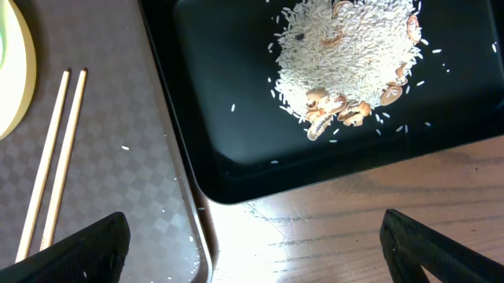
To point my fingers straight at the black tray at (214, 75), up or down in my image? Tell me briefly.
=> Up.
Identify whether the chopstick at (39, 185) is left or right of the gripper in the image. Tell me briefly.
=> That's left.
If you want to line up with the black tray, is it a left or a right move? Tell me briefly.
=> My answer: left.
How far forward is the black tray, measured from the fingertips along where the gripper points? [millimeters] Tell me briefly.
=> 157 millimeters forward.
